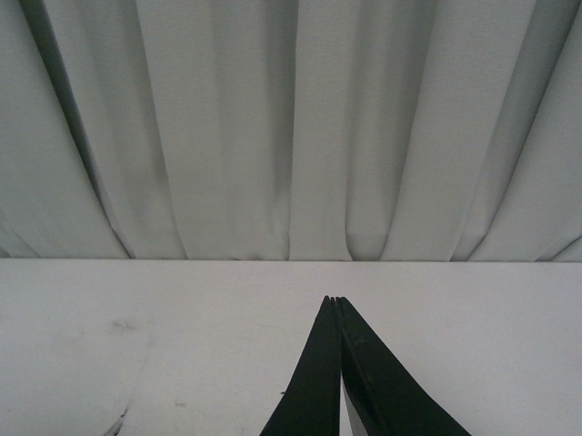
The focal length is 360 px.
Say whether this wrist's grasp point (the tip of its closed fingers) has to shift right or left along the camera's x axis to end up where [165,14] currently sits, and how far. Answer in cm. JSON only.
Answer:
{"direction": "left", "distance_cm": 11.9}

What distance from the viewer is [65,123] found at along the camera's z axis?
40.3 centimetres

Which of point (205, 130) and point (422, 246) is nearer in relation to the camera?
point (205, 130)

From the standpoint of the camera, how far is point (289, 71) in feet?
1.207

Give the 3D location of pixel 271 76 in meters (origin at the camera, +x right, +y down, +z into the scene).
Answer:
(-0.020, -0.147, 0.364)

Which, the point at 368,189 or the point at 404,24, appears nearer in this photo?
the point at 404,24

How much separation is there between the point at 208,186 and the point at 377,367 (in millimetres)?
383

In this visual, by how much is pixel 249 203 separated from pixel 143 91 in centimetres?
17.1

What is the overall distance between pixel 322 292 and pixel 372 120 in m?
0.223

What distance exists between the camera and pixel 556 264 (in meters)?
0.520

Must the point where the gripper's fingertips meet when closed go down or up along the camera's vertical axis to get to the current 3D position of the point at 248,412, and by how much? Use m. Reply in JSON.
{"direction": "down", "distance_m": 0.155}

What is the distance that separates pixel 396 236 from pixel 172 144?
303 mm

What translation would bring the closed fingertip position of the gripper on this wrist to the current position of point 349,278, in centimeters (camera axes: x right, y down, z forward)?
(7.2, 5.5, 39.7)

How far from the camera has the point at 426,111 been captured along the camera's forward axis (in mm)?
366

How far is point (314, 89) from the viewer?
35.6cm

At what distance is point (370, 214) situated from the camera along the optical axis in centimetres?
46.9

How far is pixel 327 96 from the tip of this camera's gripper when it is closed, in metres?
0.300

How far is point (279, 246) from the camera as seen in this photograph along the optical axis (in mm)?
508

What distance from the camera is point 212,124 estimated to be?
14.92 inches

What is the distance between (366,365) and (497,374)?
1.260 feet

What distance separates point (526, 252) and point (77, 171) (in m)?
0.599

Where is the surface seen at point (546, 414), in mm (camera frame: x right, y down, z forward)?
(238, 180, 335)

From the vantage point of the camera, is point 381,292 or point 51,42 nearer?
point 51,42

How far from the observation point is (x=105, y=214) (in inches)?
18.89

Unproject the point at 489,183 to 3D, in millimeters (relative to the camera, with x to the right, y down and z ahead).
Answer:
(240, -47, 436)
